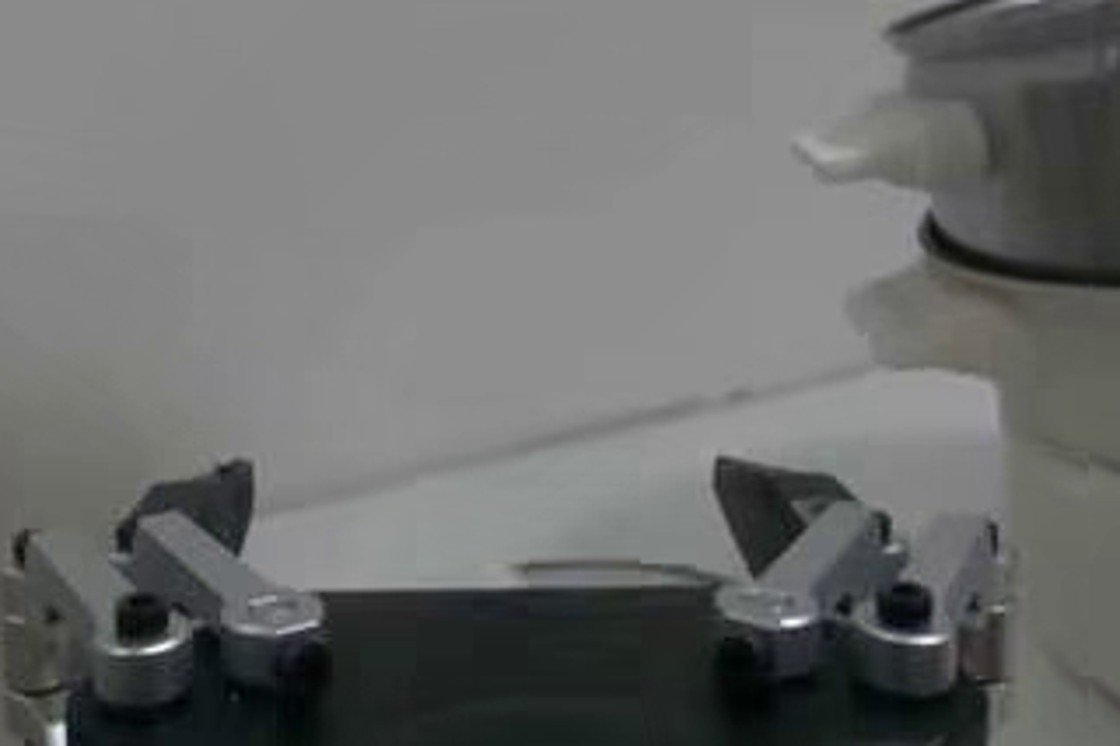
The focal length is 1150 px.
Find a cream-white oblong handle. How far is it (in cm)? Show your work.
Location: (911, 145)
Edge pixels: (811, 133), (988, 151)
Span in the image = √((988 − 811)² + (151 − 133)²) = 178 px
Real span ≈ 5.4 cm
Distance = focal length × real span / span in the image = 1150 × 5.4 / 178 = 34.9 cm
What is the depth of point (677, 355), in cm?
73.8
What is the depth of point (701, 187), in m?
0.72
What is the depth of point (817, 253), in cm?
71.7
